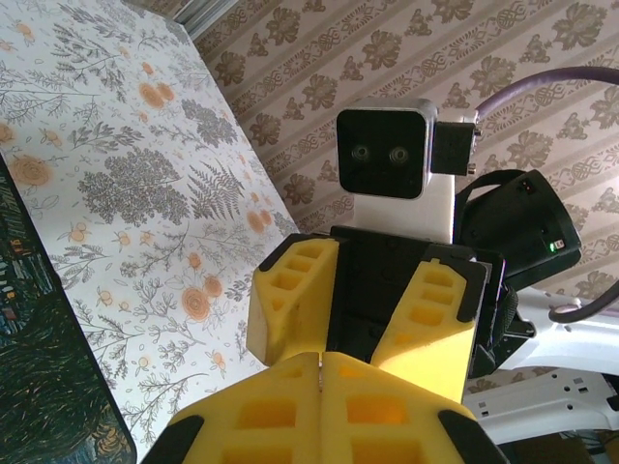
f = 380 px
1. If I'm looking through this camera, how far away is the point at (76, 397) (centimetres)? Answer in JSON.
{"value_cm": 20.2}
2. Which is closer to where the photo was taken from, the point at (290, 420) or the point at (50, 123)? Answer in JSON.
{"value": "point at (290, 420)"}
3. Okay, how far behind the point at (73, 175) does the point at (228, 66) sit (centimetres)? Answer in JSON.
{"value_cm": 40.0}
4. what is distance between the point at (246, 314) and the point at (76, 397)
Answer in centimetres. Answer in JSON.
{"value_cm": 29.4}
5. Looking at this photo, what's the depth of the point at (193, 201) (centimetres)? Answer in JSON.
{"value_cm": 50.5}
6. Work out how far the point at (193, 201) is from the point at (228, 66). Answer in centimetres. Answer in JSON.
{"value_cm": 39.4}
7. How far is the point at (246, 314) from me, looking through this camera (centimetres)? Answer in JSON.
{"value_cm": 49.3}
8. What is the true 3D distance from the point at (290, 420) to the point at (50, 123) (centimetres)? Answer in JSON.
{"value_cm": 41.8}
